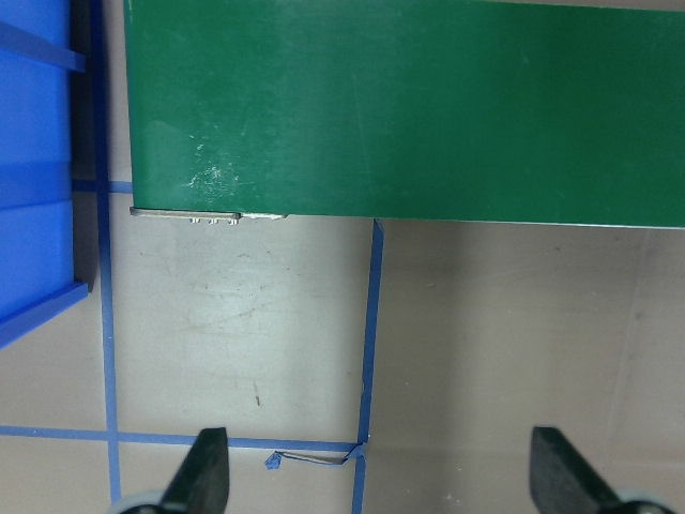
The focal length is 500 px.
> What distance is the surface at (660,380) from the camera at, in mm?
472mm
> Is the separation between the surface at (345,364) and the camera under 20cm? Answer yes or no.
No
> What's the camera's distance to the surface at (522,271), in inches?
17.6in
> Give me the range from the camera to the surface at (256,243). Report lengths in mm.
439mm
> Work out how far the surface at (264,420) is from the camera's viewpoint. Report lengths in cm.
47.4cm
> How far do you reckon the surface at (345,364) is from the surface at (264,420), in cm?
9.5cm
